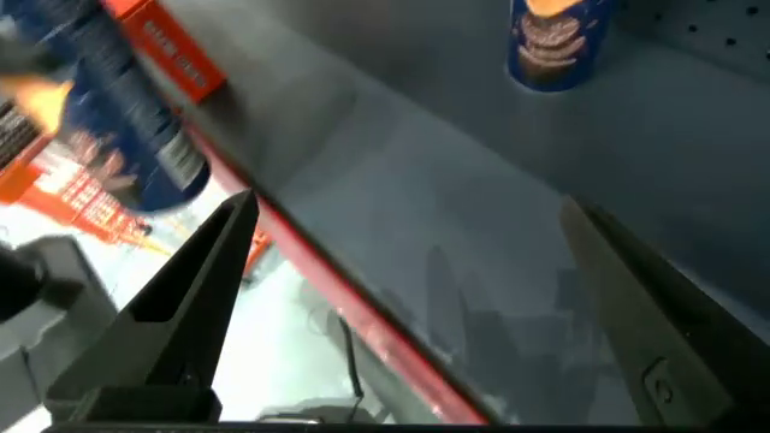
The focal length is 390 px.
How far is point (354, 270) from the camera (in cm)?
29.4
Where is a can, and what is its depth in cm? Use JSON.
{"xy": [560, 41], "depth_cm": 26.9}
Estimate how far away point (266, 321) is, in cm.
135.2
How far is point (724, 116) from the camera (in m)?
0.282
